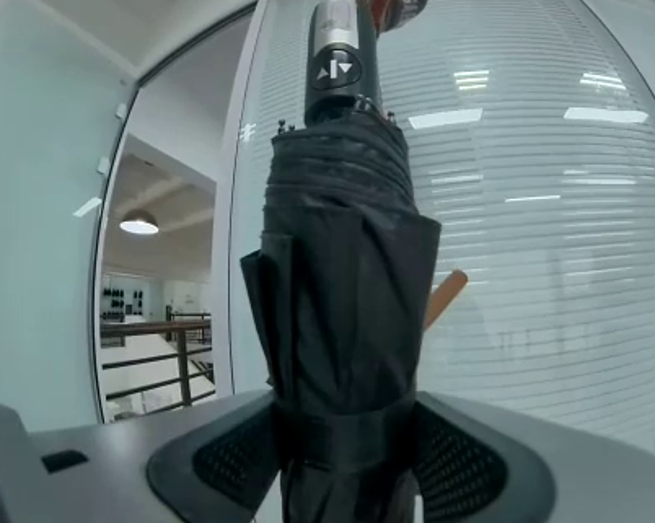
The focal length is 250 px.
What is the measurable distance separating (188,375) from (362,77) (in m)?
1.985

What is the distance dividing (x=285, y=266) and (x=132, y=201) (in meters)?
5.168

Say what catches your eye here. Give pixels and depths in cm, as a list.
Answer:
- folded black umbrella (338,272): 7.2 cm

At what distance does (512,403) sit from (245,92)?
96.0cm

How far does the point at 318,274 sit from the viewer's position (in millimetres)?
73

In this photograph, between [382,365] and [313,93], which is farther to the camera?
[313,93]

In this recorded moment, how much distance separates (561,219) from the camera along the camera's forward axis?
0.315 meters

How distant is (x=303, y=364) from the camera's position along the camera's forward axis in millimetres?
78

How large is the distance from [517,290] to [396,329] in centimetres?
38.0

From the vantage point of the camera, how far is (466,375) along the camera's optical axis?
1.108ft

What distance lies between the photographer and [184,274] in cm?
527.5

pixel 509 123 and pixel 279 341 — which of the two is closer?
pixel 279 341

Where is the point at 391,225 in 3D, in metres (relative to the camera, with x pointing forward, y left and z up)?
(0.073, -0.020, 0.011)

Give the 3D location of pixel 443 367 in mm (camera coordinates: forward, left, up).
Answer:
(354, -189, -172)

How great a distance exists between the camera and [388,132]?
3.32 inches

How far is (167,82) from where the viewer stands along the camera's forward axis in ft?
4.682

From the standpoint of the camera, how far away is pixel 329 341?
75 mm

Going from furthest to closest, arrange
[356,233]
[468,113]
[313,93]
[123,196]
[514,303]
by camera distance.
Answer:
[123,196]
[468,113]
[514,303]
[313,93]
[356,233]
